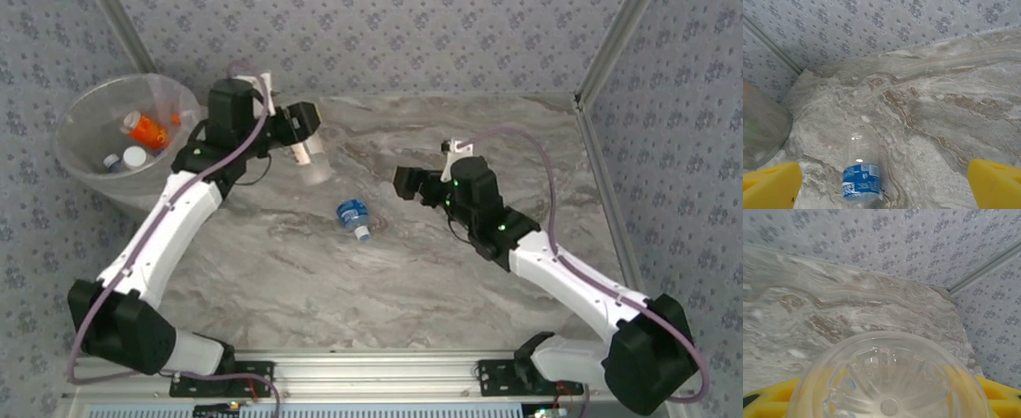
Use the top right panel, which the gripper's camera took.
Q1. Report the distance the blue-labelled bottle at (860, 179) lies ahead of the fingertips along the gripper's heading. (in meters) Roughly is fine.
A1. 0.13 m

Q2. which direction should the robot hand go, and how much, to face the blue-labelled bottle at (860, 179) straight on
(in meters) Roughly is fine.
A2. left: 0.04 m and down: 0.15 m

